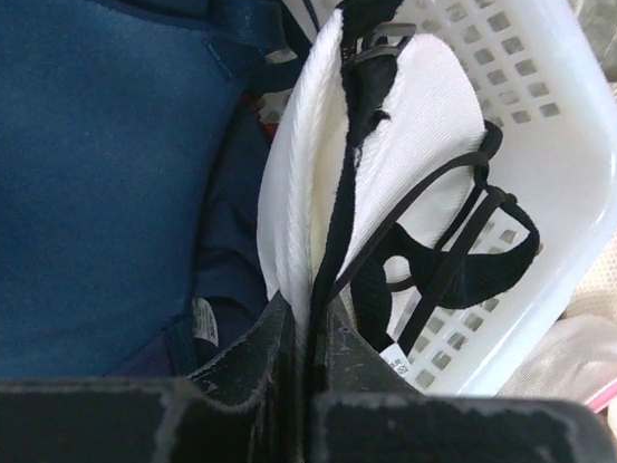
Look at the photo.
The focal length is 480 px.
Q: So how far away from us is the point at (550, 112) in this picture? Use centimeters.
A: 18.8 centimeters
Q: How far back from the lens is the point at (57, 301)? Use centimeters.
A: 14.5 centimeters
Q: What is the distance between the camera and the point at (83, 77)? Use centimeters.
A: 13.9 centimeters
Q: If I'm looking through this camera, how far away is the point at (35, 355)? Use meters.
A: 0.147 meters
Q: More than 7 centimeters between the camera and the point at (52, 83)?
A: Yep
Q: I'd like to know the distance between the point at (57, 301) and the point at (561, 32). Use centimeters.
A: 18.8 centimeters
